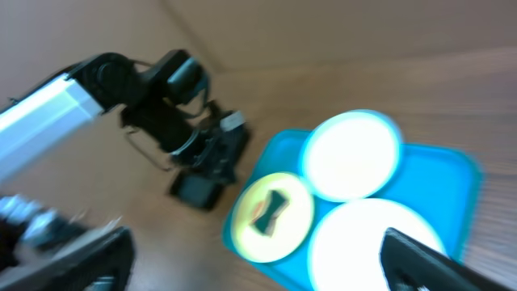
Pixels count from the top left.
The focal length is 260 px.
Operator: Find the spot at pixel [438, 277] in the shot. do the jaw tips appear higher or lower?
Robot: higher
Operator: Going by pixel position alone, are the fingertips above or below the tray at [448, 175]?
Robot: below
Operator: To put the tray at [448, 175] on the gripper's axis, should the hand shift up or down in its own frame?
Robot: down
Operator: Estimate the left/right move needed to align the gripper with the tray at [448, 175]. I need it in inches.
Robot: right by 11.6
